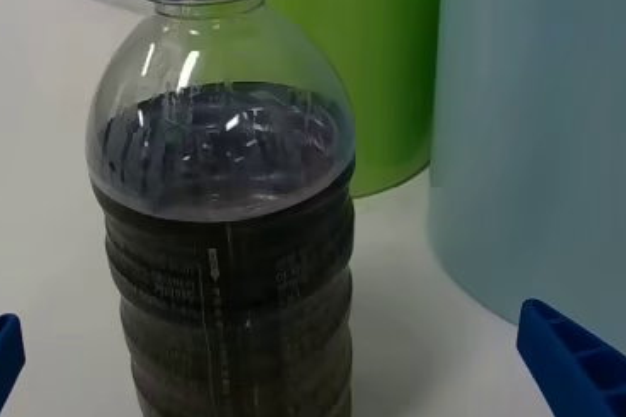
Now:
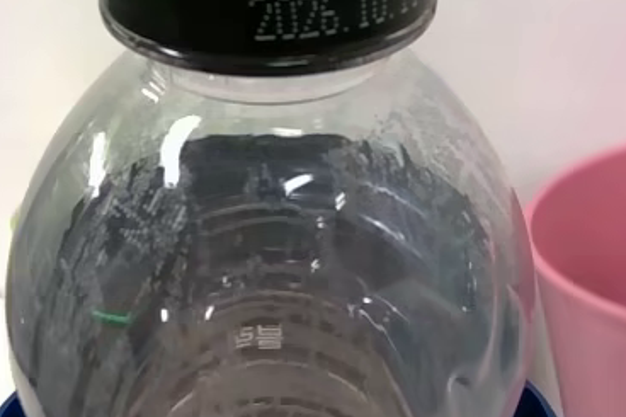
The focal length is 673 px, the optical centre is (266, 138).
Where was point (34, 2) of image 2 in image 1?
out of view
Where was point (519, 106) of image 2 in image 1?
out of view
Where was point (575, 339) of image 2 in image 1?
out of view
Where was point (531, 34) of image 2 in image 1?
out of view
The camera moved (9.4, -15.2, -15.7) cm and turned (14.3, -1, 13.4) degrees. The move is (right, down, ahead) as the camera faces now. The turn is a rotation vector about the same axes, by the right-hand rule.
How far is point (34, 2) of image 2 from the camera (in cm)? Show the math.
Same point in image 1: out of view, so can't triangulate
Depth by eye ≈ 60.4 cm
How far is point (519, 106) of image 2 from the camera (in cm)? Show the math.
Same point in image 1: out of view, so can't triangulate
Depth by eye ≈ 37.7 cm
